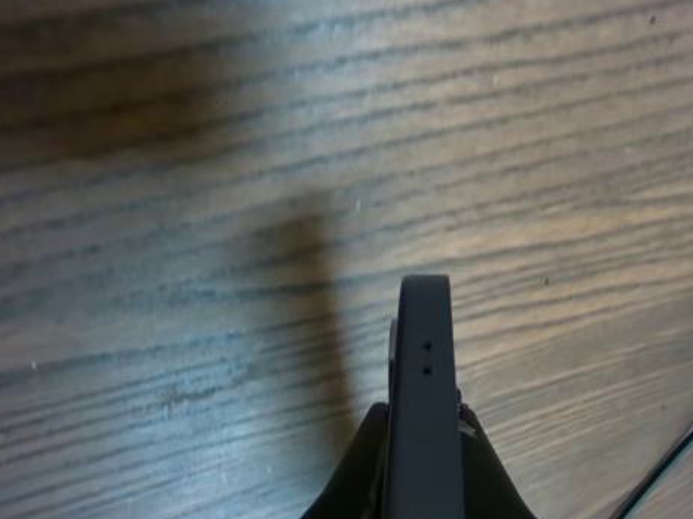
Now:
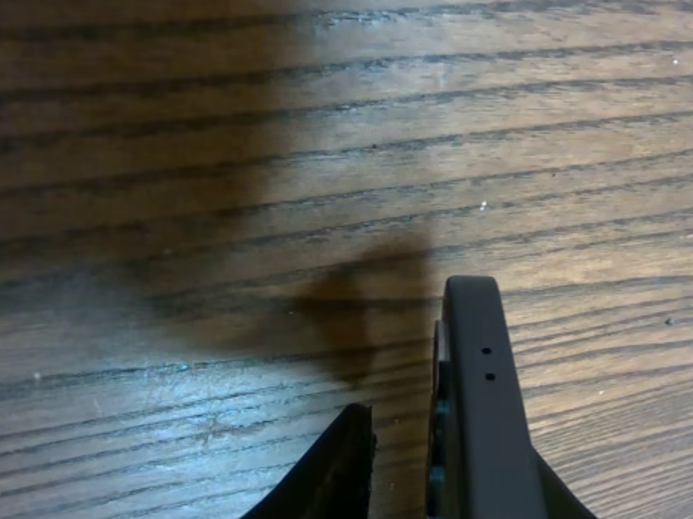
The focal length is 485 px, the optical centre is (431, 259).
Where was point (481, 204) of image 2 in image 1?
[355, 205]
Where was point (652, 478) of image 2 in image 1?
[570, 417]
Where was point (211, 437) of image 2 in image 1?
[174, 403]
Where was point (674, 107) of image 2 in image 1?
[503, 114]
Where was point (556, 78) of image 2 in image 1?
[396, 105]
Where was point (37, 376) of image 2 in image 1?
[34, 365]
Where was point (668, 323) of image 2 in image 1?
[547, 283]
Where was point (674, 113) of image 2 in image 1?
[505, 118]
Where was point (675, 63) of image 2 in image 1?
[495, 81]
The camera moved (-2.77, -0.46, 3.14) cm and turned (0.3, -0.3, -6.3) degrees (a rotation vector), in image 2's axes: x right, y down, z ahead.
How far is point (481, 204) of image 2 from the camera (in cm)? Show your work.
In image 1: (355, 205)
Lens distortion: small
With the camera's turn undone = (355, 205) rotated by (-0.3, 0.3, 6.3) degrees = (364, 200)
Parallax in x = 364 - 481 = -117 px
Pixels from centre = 364 - 431 = -67 px
Depth = (focal length * move right - pixels from centre * move ahead) / parallax = (485 * (-2.77) - (-67) * 3.14) / (-117) = (-1343.45 - (-210.38)) / (-117) = -1133.07 / (-117) = 9.7 cm
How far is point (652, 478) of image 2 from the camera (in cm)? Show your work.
In image 1: (570, 417)
Lens distortion: small
With the camera's turn undone = (570, 417) rotated by (-0.3, 0.3, 6.3) degrees = (555, 435)
Parallax in x = 555 - 652 = -97 px
Pixels from centre = 555 - 431 = 124 px
Depth = (focal length * move right - pixels from centre * move ahead) / parallax = (485 * (-2.77) - 124 * 3.14) / (-97) = (-1343.45 - 389.36) / (-97) = -1732.81 / (-97) = 17.9 cm
